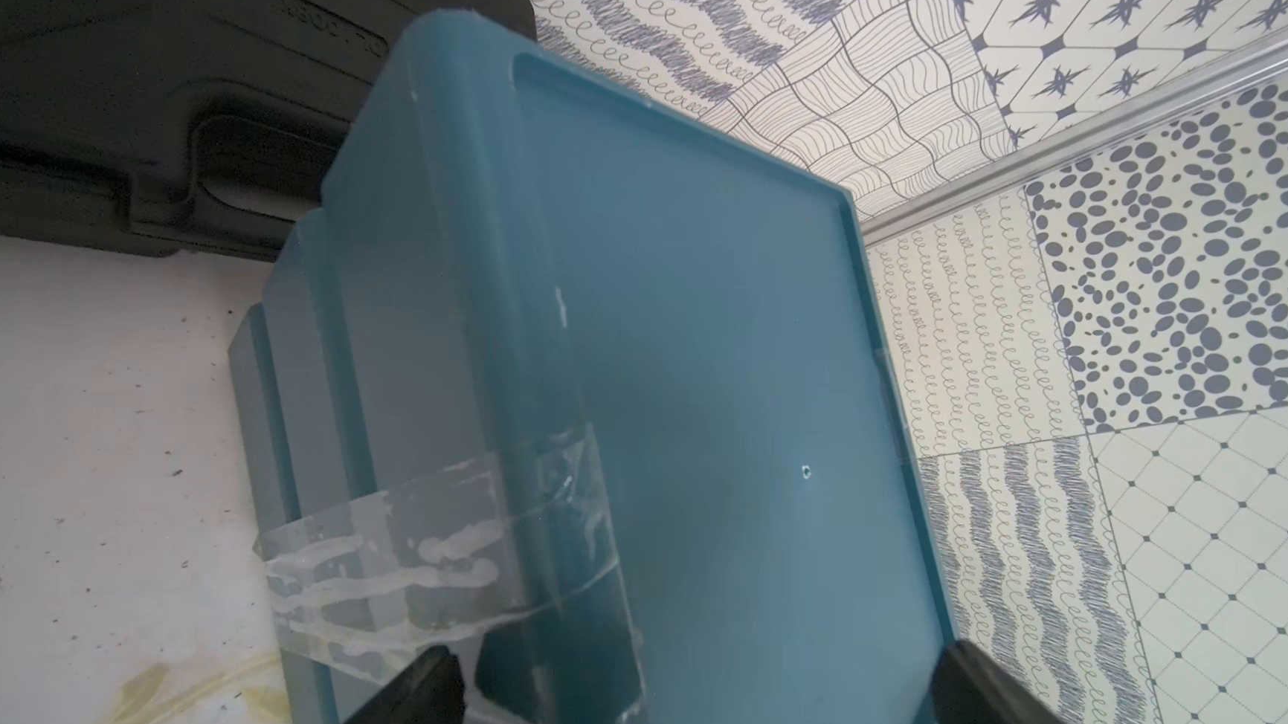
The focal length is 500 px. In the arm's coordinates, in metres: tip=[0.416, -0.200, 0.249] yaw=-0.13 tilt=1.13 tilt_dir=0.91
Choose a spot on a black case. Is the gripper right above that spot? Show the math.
Black case: pixel (187, 74)
Where the gripper would land: (665, 670)
Gap right in the picture ~ -0.119 m
Gap up in the picture ~ 0.183 m
Picture right, in the arm's axes = (cos(yaw), sin(yaw)) = (cos(-0.13), sin(-0.13)) = (0.992, -0.130)
Picture up, in the arm's axes = (-sin(yaw), cos(yaw)) = (0.130, 0.992)
Move = gap right * picture right + gap up * picture up = -0.119 * (0.992, -0.130) + 0.183 * (0.130, 0.992) = (-0.094, 0.197) m
New position = tip + move = (0.416, -0.200) + (-0.094, 0.197) = (0.322, -0.003) m
Length of the move = sqrt((-0.094)**2 + 0.197**2) = 0.218 m
Lined up (within 0.02 m)? 0.218 >= 0.02, so no
